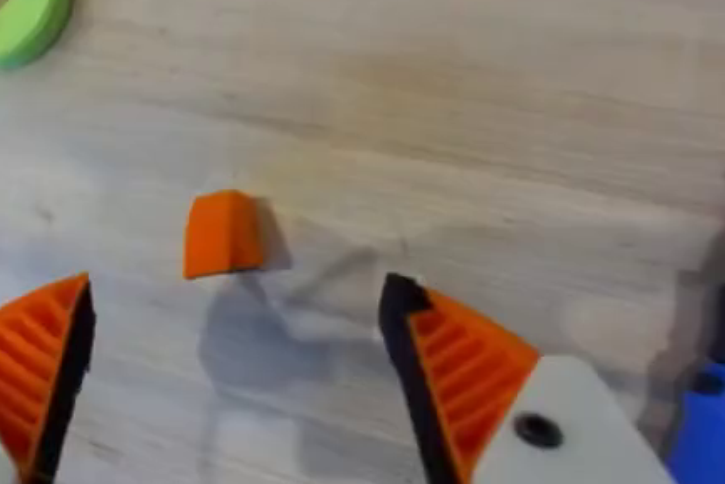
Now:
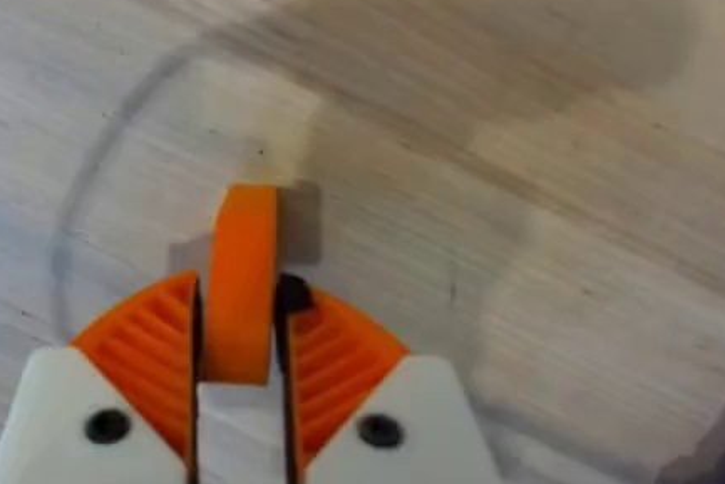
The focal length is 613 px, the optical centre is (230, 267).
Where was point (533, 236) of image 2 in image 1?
[448, 187]
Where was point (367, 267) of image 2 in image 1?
[330, 241]
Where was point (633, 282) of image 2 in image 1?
[542, 203]
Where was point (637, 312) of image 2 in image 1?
[556, 227]
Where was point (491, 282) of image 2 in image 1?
[428, 230]
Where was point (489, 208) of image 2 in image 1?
[407, 174]
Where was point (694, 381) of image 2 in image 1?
[633, 275]
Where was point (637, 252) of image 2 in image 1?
[534, 179]
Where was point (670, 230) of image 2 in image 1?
[552, 156]
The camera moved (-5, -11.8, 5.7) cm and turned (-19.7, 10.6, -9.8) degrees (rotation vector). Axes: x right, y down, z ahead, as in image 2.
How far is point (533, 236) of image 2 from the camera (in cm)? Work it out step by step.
Match in image 1: (448, 187)
Lens distortion: small
With the camera's turn undone = (448, 187) rotated by (19.7, -10.6, 9.8) degrees = (371, -3)
Disparity in y = -3 − 236 = -239 px
Pixels from centre = -3 − 267 = -270 px
Depth = (focal length × move down − pixels from centre × move ahead) / disparity = (613 × (-11.8) − (-270) × 5.7) / (-239) = (-7233.4 − (-1539)) / (-239) = -5694.4 / (-239) = 23.8 cm
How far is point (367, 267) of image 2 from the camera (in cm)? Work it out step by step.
Match in image 1: (330, 241)
Lens distortion: small
With the camera's turn undone = (330, 241) rotated by (19.7, -10.6, 9.8) degrees = (240, 29)
Disparity in y = 29 − 267 = -238 px
Pixels from centre = 29 − 267 = -238 px
Depth = (focal length × move down − pixels from centre × move ahead) / disparity = (613 × (-11.8) − (-238) × 5.7) / (-238) = (-7233.4 − (-1356.6)) / (-238) = -5876.8 / (-238) = 24.7 cm
